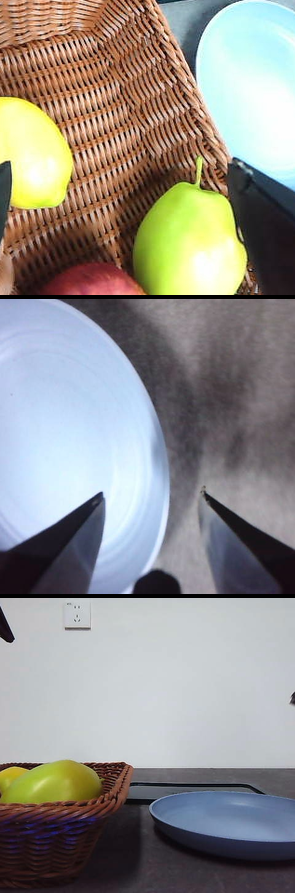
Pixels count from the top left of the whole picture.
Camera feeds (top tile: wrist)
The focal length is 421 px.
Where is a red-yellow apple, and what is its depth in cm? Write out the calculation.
Location: (91, 293)
Endpoints: (44, 286), (140, 286)
Size in pixels = 140 - 44 = 96 px
Actual size ≈ 5.6 cm
Depth = focal length * actual size / size in pixels = 421 * 5.6 / 96 = 24.6 cm
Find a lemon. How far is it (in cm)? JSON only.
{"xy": [19, 152], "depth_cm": 25.3}
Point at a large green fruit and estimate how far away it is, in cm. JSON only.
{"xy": [189, 249], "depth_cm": 26.6}
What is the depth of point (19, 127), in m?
0.259
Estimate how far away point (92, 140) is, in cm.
33.2
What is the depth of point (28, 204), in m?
0.257
